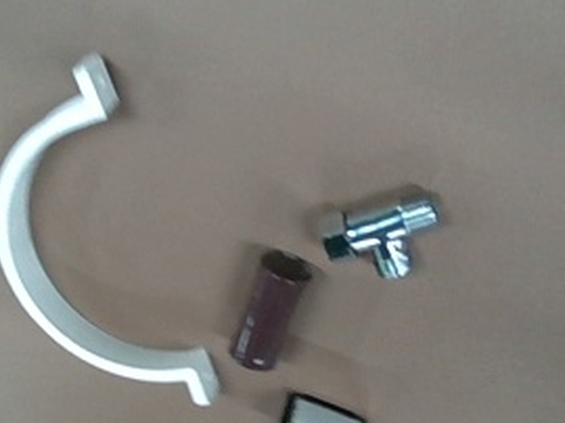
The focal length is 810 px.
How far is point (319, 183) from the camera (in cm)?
42.4
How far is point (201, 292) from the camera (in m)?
0.462
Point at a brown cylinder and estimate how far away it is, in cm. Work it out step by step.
Pixel: (275, 310)
Opposite edges: (250, 369), (290, 257)
Size in the image = √((290 - 250)² + (369 - 257)²) = 119 px
Physical size ≈ 6.6 cm
Depth = focal length · physical size / size in the image = 810 · 6.6 / 119 = 44.9 cm
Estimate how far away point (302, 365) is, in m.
0.472
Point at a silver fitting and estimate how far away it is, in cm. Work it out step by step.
Pixel: (383, 231)
Opposite edges: (376, 204), (391, 278)
Size in the image = √((391 - 376)² + (278 - 204)²) = 76 px
Physical size ≈ 4.0 cm
Depth = focal length · physical size / size in the image = 810 · 4.0 / 76 = 42.6 cm
